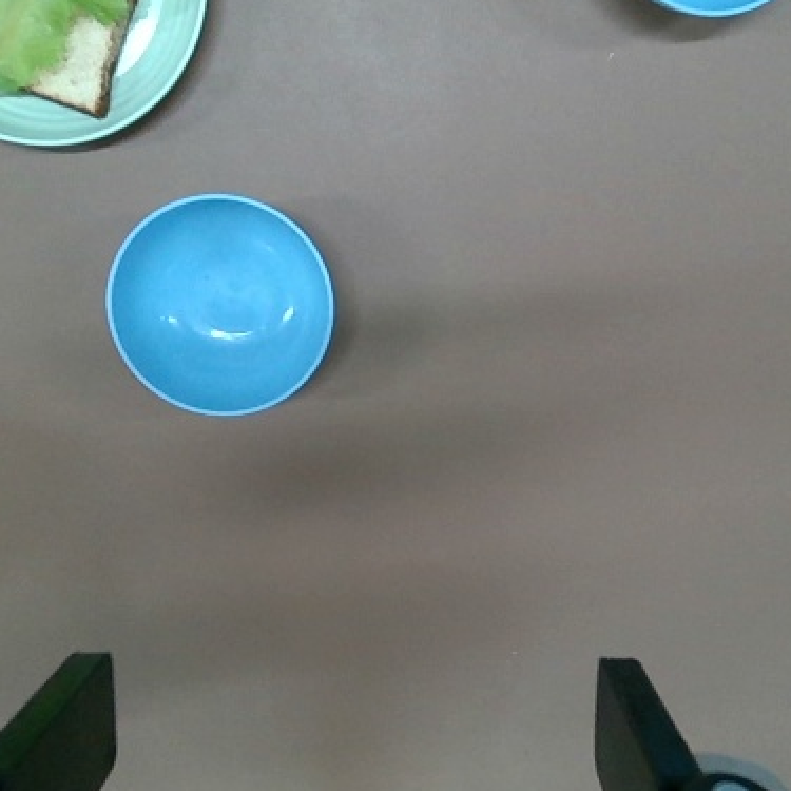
Which horizontal direction should the blue bowl at (220, 298) be moved so that it is in the centre of the image, not off to one side?
Right
Is the 200 mm finger gap wide enough to fit the blue bowl at (220, 298)? Answer yes or no.
Yes
